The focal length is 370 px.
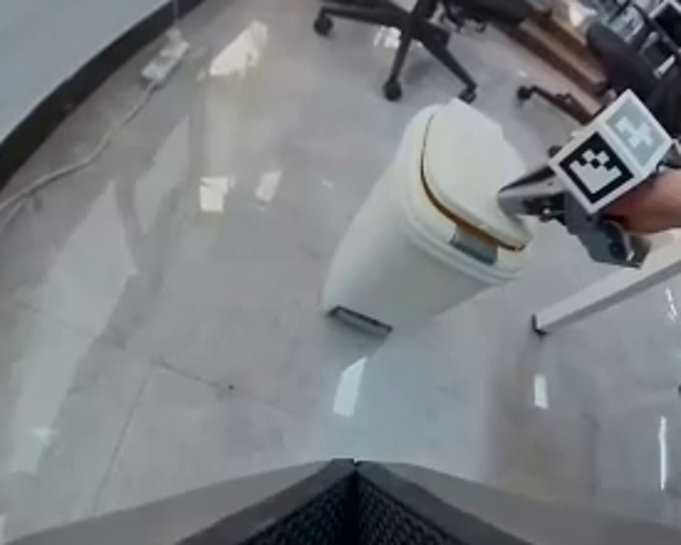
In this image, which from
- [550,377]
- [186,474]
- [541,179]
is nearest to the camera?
[541,179]

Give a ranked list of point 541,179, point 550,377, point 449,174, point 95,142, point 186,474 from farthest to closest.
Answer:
point 550,377 > point 95,142 > point 186,474 > point 449,174 > point 541,179

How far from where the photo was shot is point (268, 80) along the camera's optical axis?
3.354 feet

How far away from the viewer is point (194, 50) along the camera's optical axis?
3.192 ft

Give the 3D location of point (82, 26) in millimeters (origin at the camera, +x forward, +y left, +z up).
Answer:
(635, 552, 531)

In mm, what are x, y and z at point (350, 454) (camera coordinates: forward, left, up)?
(661, -18, -342)

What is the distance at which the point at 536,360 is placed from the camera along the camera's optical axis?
0.928m

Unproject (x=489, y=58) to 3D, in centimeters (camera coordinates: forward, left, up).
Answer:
(172.2, -76.2, 111.4)

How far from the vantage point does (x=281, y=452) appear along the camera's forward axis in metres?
0.623

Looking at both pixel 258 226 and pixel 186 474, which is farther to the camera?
pixel 258 226

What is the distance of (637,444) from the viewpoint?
0.946 metres

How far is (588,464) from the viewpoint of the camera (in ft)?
2.770

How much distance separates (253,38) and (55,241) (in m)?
0.875

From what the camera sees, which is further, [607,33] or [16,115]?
[607,33]

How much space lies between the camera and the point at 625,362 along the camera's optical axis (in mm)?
1077

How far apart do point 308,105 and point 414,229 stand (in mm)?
746

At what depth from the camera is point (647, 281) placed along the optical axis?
0.705 m

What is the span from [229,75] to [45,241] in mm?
660

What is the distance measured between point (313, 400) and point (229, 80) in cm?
86.8

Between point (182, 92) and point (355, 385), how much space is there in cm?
83.8

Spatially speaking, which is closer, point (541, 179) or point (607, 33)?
point (541, 179)

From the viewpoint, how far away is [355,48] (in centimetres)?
126.2

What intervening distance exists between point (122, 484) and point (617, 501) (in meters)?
1.236
